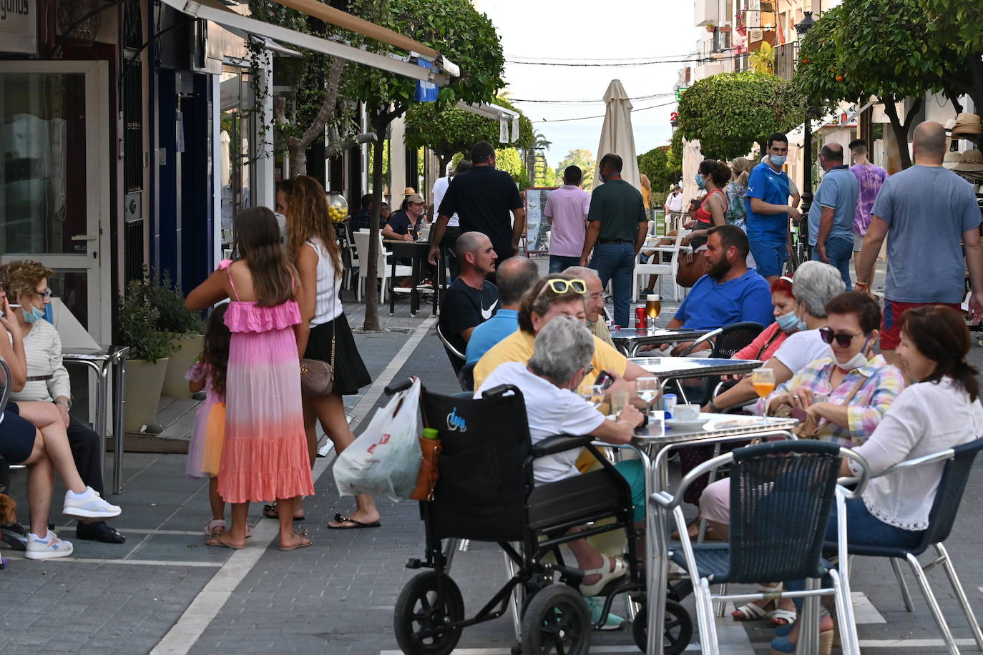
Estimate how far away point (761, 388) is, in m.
9.33
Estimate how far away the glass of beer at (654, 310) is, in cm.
1466.4
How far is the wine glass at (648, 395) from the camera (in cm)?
917.5
